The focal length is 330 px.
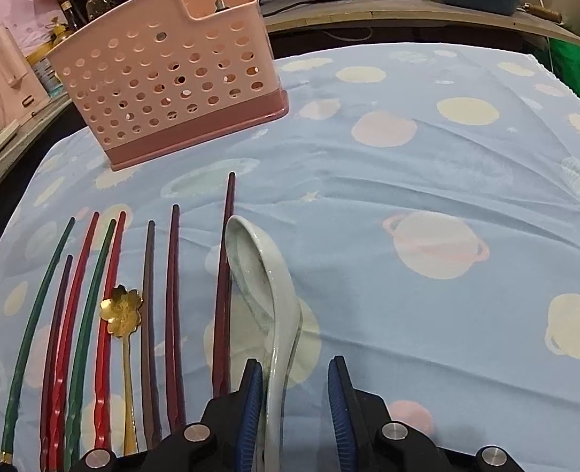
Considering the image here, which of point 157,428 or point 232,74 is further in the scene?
point 232,74

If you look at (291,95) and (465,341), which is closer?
(465,341)

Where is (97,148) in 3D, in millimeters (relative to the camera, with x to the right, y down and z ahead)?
(-247, -122, 368)

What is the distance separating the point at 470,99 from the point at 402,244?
0.19m

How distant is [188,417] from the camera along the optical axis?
0.391 ft

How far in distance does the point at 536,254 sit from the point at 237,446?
0.16 m

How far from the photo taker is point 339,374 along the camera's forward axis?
9.9cm

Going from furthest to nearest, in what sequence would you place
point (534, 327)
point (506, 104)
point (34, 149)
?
1. point (34, 149)
2. point (506, 104)
3. point (534, 327)

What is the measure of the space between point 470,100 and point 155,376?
0.31 meters

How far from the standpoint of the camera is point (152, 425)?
11.8 cm

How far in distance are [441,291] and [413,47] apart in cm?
37.4

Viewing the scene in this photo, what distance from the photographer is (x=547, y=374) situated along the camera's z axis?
9.4 cm

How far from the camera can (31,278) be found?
0.722ft

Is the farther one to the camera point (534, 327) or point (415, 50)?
point (415, 50)

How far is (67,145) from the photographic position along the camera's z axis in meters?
0.44

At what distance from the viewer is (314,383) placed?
0.12m

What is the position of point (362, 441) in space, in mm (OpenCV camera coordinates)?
(17, 47, 65)

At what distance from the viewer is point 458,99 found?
0.25 metres

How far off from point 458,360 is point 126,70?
30.1 centimetres

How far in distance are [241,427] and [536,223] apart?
0.564 ft

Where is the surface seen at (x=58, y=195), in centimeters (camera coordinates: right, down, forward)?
(-26.6, -5.8, 31.3)

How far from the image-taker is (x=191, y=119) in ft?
0.88

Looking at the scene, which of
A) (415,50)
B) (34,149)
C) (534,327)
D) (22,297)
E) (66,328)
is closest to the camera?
(534,327)
